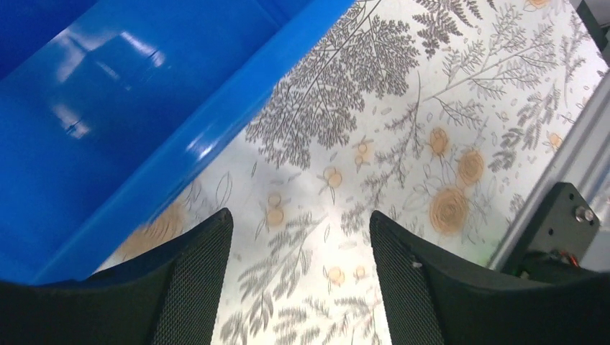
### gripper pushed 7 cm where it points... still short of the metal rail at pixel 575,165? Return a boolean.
True

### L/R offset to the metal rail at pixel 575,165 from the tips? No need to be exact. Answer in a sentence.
The lateral offset of the metal rail at pixel 575,165 from the gripper fingertips is 26 cm to the right.

